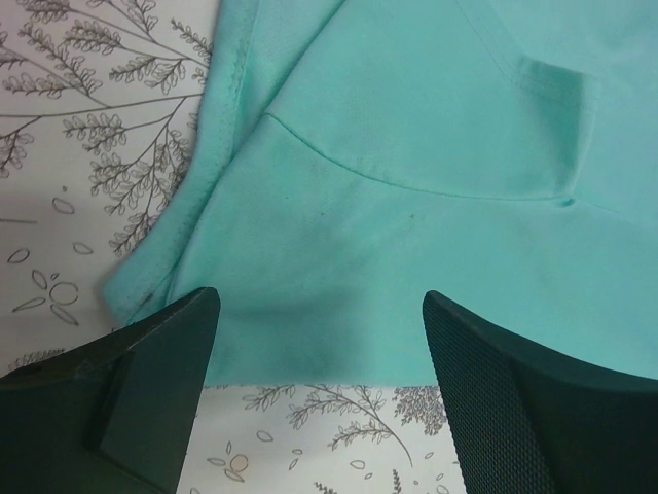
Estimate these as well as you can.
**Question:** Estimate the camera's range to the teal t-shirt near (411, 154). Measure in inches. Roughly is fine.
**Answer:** 8 inches

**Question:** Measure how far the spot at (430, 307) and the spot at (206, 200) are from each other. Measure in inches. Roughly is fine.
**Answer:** 4 inches

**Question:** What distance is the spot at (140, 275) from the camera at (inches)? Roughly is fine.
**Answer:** 6 inches

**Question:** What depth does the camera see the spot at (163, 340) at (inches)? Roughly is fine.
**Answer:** 4 inches

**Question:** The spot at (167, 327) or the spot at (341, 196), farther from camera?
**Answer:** the spot at (341, 196)

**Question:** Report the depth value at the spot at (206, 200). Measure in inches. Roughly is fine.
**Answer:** 6 inches

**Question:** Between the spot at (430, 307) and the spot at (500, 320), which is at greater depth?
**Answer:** the spot at (500, 320)

